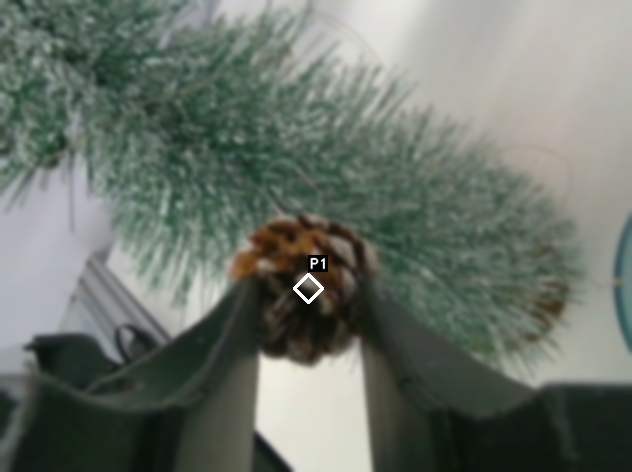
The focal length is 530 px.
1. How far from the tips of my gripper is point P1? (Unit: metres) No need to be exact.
0.01m
